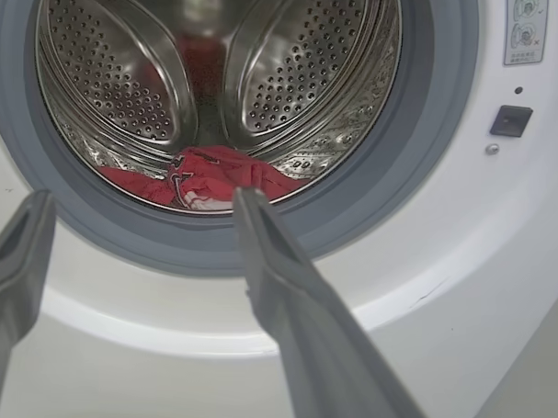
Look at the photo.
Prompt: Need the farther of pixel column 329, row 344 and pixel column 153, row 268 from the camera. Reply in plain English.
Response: Probably pixel column 153, row 268.

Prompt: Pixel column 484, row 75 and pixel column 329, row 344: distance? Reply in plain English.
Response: Estimated: 32.2 centimeters.

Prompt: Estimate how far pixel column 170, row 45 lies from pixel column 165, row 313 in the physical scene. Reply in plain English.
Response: ~41.0 centimeters

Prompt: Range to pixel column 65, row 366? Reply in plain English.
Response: The camera is 42.5 centimeters from pixel column 65, row 366.

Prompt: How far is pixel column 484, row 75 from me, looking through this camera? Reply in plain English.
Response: Depth: 34.6 centimeters.

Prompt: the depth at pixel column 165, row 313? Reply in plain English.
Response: The camera is 42.9 centimeters from pixel column 165, row 313.

